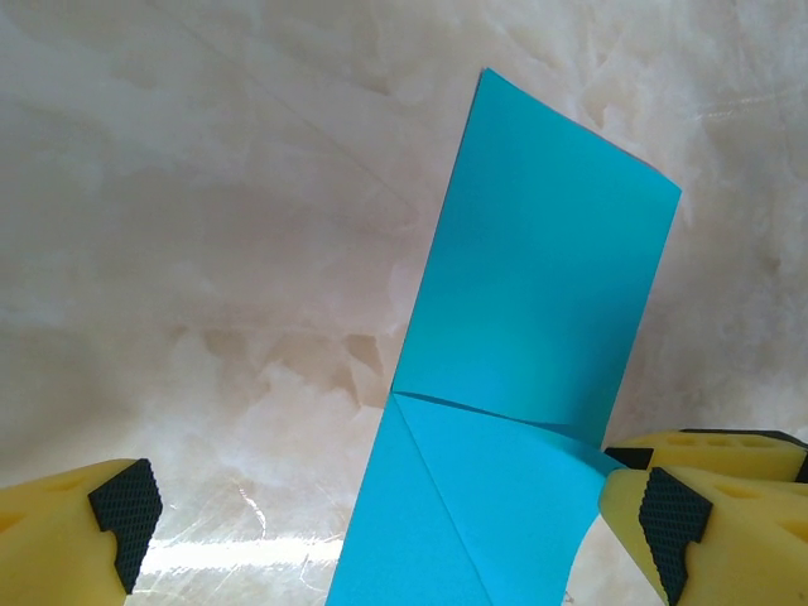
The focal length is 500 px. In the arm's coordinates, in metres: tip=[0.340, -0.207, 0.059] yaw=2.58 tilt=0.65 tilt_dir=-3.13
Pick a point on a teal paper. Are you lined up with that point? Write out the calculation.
Teal paper: pixel (486, 474)
Where the gripper would land, going straight down: (307, 419)
Gap right in the picture ≈ 0.063 m
Gap up in the picture ≈ -0.030 m
Picture right, in the arm's axes = (cos(yaw), sin(yaw)) = (cos(2.58), sin(2.58)) = (-0.846, 0.533)
Picture up, in the arm's axes = (-sin(yaw), cos(yaw)) = (-0.533, -0.846)
Move = gap right × picture right + gap up × picture up = 0.063 × (-0.846, 0.533) + (-0.030) × (-0.533, -0.846) = (-0.037, 0.059) m
Target = tip + move = (0.340, -0.207) + (-0.037, 0.059) = (0.303, -0.148) m
Length of the move = √((-0.037)² + 0.059²) = 0.070 m
Lined up (within 0.02 m)? 0.070 ≥ 0.02, so no
